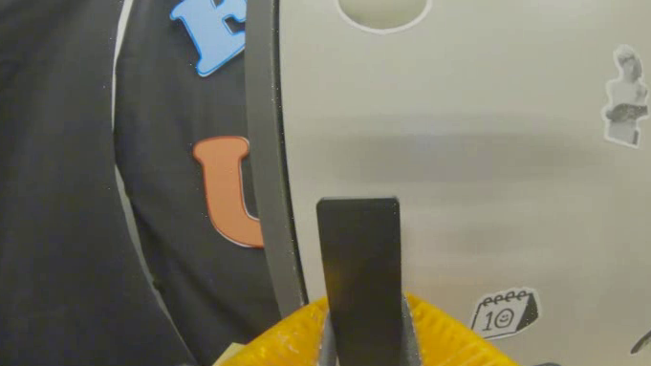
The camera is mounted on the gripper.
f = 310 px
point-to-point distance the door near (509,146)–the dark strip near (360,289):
99 millimetres
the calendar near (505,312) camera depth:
141 millimetres
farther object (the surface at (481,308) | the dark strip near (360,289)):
The surface at (481,308)
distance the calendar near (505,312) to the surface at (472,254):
51 millimetres
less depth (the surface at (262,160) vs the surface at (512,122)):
The surface at (512,122)
